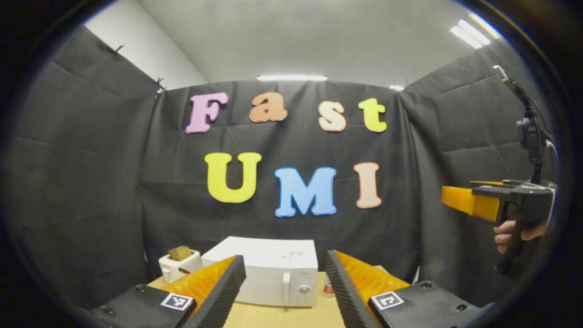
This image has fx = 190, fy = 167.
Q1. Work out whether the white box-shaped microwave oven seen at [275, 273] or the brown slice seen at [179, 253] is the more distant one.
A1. brown slice

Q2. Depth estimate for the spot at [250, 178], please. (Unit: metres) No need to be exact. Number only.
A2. 1.06

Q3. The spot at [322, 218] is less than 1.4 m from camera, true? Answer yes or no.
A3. yes

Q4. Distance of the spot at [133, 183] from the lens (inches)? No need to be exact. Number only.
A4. 34

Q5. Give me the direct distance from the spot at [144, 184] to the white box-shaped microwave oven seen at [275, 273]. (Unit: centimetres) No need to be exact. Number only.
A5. 107

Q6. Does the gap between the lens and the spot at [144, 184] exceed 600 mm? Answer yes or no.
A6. yes

